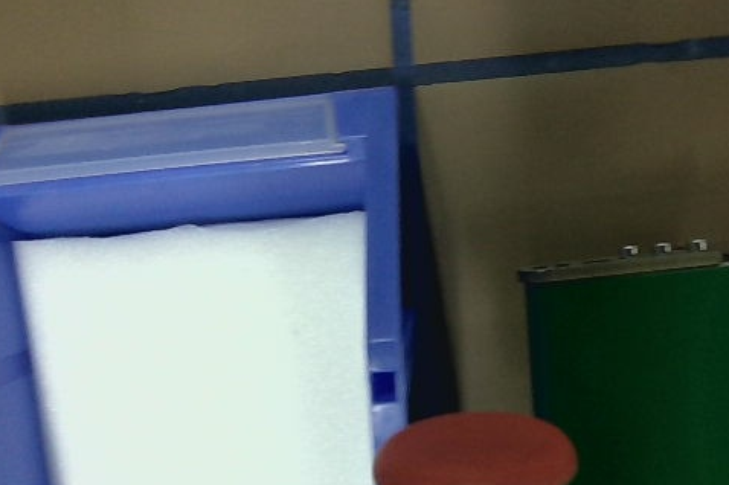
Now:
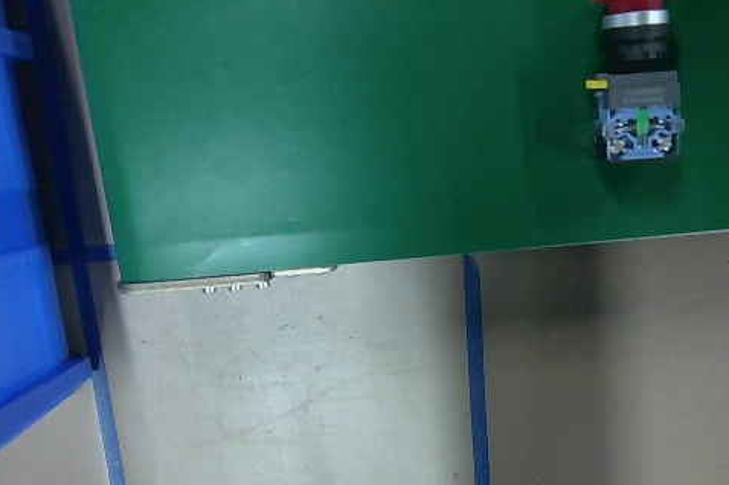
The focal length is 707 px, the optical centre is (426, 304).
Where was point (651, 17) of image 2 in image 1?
out of view
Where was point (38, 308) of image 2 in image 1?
out of view
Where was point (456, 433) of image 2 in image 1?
out of view
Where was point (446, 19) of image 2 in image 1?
out of view
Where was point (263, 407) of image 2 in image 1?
out of view
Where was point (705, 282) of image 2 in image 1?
out of view
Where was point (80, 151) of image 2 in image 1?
hidden
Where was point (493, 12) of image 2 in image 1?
out of view
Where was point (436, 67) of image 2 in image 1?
out of view
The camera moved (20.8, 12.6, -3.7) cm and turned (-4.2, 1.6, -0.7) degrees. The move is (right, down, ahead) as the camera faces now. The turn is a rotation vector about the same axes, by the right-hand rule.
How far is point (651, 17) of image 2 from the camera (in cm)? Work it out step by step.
Same point in image 1: out of view, so can't triangulate
Estimated depth ~ 32.7 cm
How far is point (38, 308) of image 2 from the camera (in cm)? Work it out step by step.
Same point in image 1: out of view, so can't triangulate
Estimated depth ~ 41.0 cm
